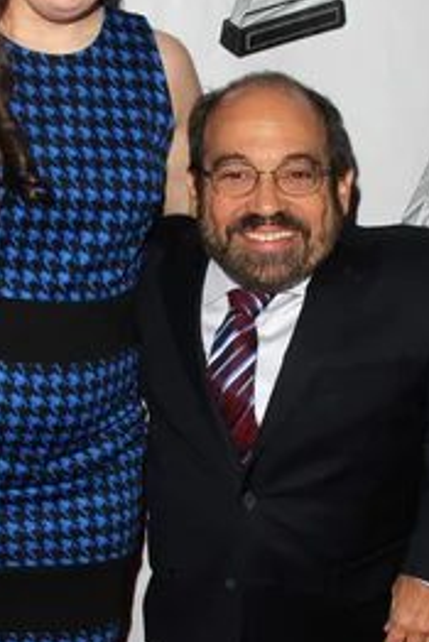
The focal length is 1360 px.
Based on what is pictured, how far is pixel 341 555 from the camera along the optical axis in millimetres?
1903

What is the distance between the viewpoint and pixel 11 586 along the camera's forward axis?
1.95 metres

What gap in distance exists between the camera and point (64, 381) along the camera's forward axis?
188 centimetres

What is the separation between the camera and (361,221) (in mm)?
2488

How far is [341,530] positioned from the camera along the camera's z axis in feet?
6.21

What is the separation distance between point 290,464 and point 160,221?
446 millimetres

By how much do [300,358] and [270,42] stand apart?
753mm

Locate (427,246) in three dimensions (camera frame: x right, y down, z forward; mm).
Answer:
(290, -100, 1889)

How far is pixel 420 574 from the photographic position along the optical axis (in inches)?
74.4

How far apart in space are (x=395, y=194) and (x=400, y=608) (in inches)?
33.6

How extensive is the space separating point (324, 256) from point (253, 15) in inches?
25.6

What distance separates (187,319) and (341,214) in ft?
0.85

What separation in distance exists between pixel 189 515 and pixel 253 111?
562mm

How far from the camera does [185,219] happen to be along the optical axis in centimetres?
205

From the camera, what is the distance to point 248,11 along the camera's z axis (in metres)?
2.35

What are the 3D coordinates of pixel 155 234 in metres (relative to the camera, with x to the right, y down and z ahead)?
(-0.09, -0.13, 2.04)

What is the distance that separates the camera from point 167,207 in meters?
2.13

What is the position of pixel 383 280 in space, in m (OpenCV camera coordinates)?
(0.23, -0.05, 1.85)
